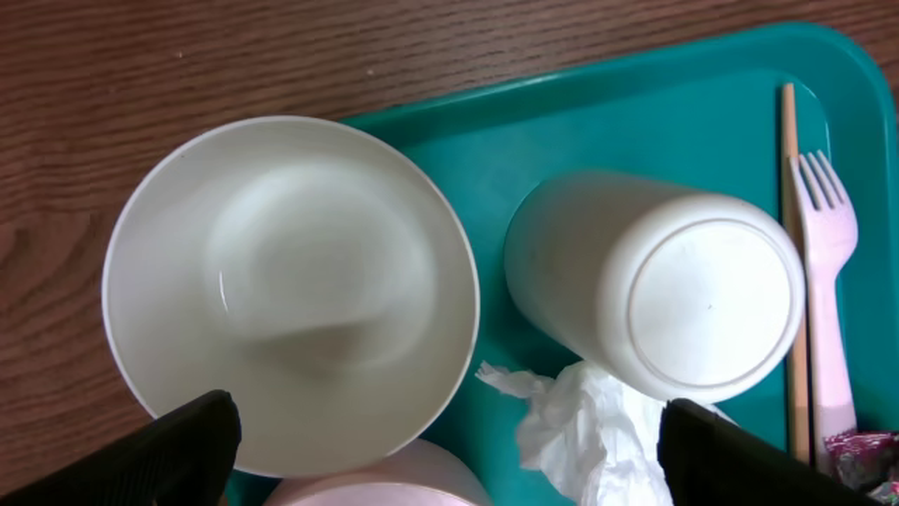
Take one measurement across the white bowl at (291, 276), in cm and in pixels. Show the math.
Real span ≈ 11.9 cm
Opposite edges: (132, 195), (453, 392)
Span in pixels = √((453 − 132)² + (392 − 195)²) = 377 px
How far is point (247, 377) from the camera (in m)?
0.178
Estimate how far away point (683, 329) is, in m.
0.115
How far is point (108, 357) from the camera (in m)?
0.193
